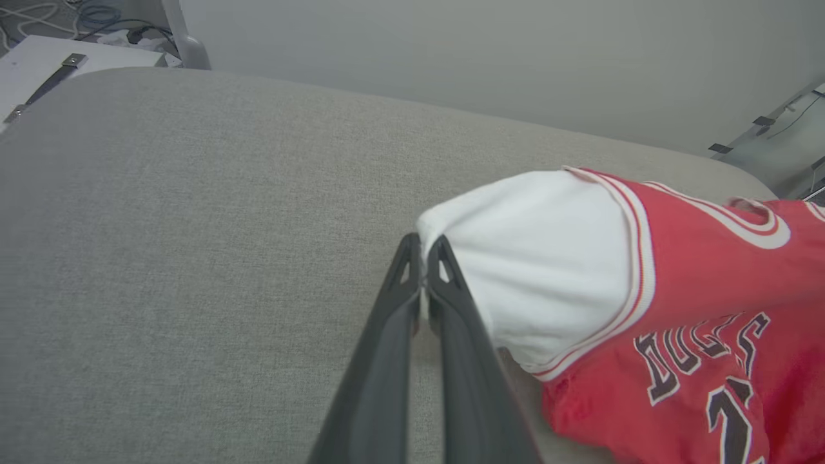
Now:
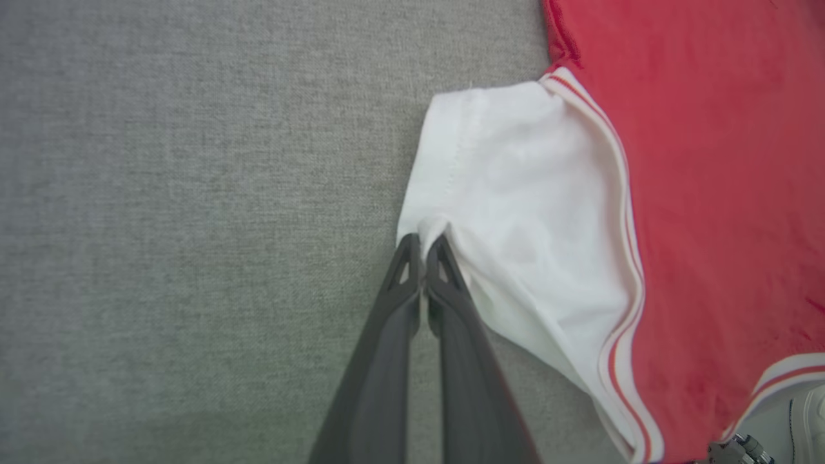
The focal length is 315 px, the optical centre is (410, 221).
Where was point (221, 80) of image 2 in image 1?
[318, 382]
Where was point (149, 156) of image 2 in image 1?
[278, 430]
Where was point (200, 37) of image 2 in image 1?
[309, 356]
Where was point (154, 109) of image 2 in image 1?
[283, 401]
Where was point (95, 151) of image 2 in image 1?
[252, 428]
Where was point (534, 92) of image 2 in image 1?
hidden
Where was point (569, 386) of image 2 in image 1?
out of view
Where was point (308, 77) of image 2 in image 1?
hidden
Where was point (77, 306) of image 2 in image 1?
out of view
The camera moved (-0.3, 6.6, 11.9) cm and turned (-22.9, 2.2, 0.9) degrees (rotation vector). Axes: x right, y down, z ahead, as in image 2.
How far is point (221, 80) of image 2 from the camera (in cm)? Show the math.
In image 1: (318, 382)
Lens distortion: small
Without the rotation = (318, 382) rotated by (22.9, -2.2, -0.9) degrees = (317, 246)
Disparity in y = 246 − 80 = 166 px
Pixels from centre = 246 − 221 = 25 px
Depth = (focal length × move down − pixels from centre × move ahead) / disparity = (315 × 6.6 − 25 × 11.9) / 166 = (2079 − 297.5) / 166 = 1781.5 / 166 = 10.7 cm
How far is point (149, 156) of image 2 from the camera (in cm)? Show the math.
In image 1: (278, 430)
Lens distortion: small
Without the rotation = (278, 430) rotated by (22.9, -2.2, -0.9) degrees = (287, 284)
Disparity in x = 287 − 149 = 138 px
Pixels from centre = 287 − 410 = -123 px
Depth = (focal length × move right − pixels from centre × move ahead) / disparity = (315 × (-0.3) − (-123) × 11.9) / 138 = (-94.5 − (-1463.7)) / 138 = 1369.2 / 138 = 9.9 cm
